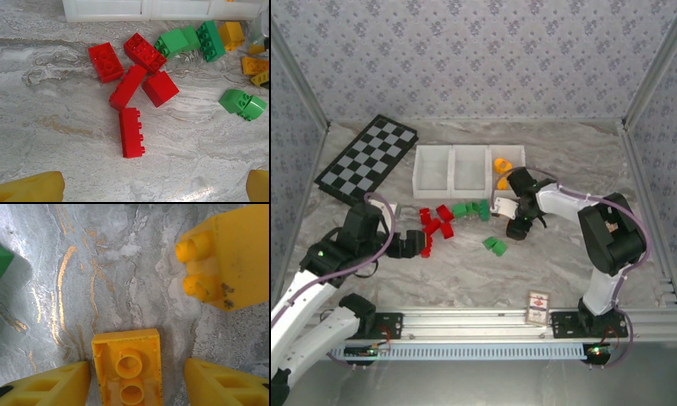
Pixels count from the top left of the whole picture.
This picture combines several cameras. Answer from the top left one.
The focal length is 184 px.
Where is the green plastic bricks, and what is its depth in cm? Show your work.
Position in the image: (209, 41)
Opposite edges: (203, 23), (216, 60)
Span in the image = √((216 - 203)² + (60 - 23)²) = 39 px
Physical span ≈ 6.6 cm
Distance = focal length · physical span / span in the image = 184 · 6.6 / 39 = 31.1 cm
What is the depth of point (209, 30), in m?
0.310
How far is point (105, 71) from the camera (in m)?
0.250
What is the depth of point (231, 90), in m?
0.322
